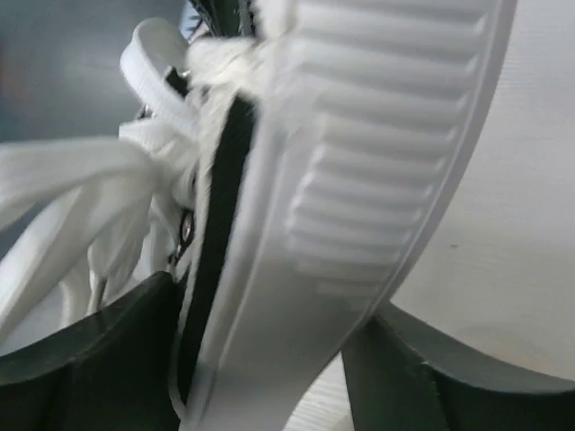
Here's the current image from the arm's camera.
<question>In this picture, how far from the camera is pixel (558, 362), in centimeters? Answer in JSON.</question>
<answer>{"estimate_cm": 26.2}</answer>
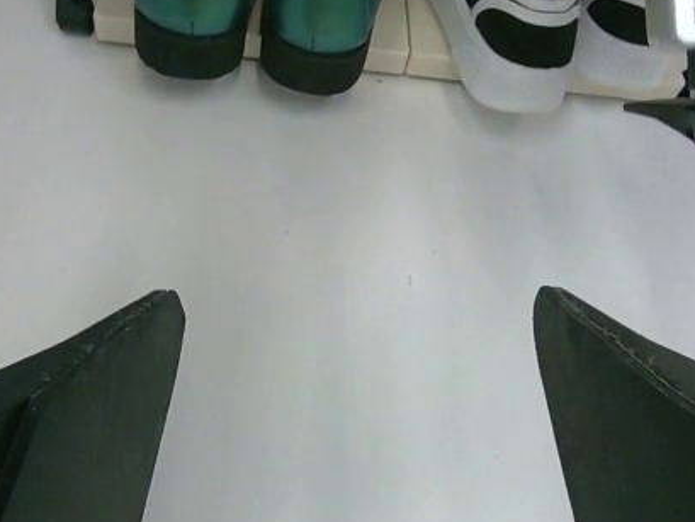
<question>In this picture, how far from the camera is pixel (116, 395), in centimeters? Answer in JSON.</question>
<answer>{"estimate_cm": 11.2}</answer>
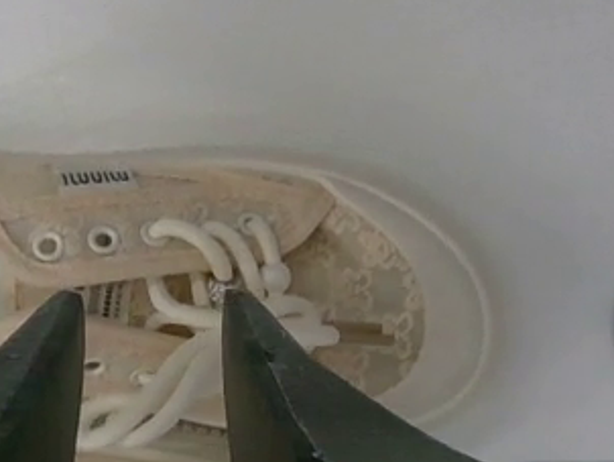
<question>In this picture, how far from the camera is pixel (3, 184), in centimeters? Answer in JSON.</question>
<answer>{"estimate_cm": 22.2}</answer>
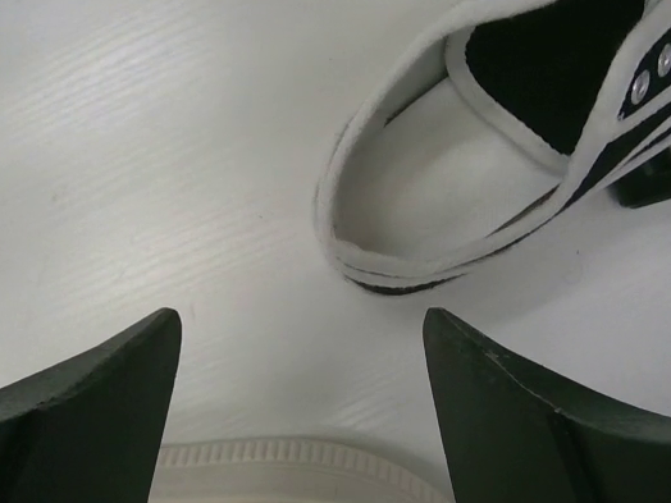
<question>In this picture, how far from the camera is pixel (305, 127), in centimeters? Answer in JSON.</question>
<answer>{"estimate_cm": 23.6}</answer>
